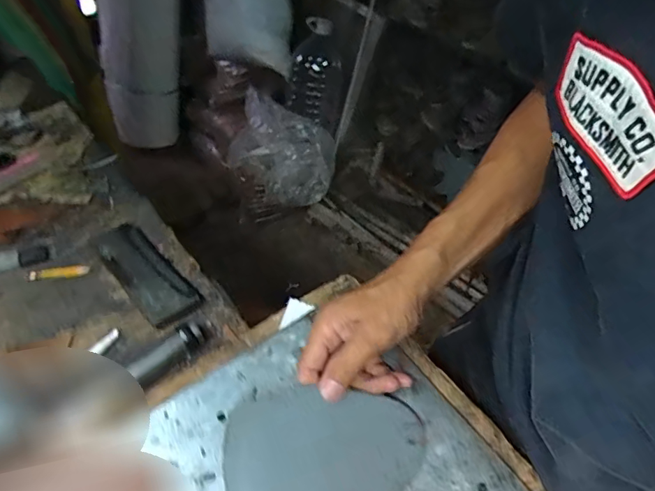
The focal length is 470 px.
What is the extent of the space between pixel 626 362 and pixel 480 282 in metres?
0.276

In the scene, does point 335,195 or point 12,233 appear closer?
point 12,233

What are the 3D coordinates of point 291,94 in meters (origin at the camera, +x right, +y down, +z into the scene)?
(-0.126, -0.528, 1.625)

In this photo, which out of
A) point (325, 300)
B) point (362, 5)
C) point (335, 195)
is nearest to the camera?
point (325, 300)

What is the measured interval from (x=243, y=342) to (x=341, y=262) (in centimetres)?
124.1

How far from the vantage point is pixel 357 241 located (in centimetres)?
171.2

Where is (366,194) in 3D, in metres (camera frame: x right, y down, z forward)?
(0.153, -0.199, 1.806)

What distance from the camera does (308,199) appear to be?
1644mm

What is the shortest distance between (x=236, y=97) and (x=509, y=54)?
3.072ft

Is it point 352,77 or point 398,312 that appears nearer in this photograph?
point 398,312

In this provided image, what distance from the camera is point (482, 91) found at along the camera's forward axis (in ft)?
4.871

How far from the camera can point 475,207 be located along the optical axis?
0.393m

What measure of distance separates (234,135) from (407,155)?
0.644 m

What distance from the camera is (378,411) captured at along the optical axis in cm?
38.1

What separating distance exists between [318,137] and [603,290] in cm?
143.8

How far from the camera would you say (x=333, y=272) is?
1.665 metres

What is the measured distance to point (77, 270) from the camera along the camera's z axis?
500 mm

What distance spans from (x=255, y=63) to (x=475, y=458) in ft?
5.107

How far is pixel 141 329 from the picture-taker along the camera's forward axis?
465 mm

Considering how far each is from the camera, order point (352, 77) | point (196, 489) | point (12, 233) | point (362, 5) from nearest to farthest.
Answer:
1. point (196, 489)
2. point (12, 233)
3. point (362, 5)
4. point (352, 77)

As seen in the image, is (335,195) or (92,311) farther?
(335,195)

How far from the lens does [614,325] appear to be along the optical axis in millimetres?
253

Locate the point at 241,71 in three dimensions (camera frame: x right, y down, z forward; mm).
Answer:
(-311, -634, 1695)
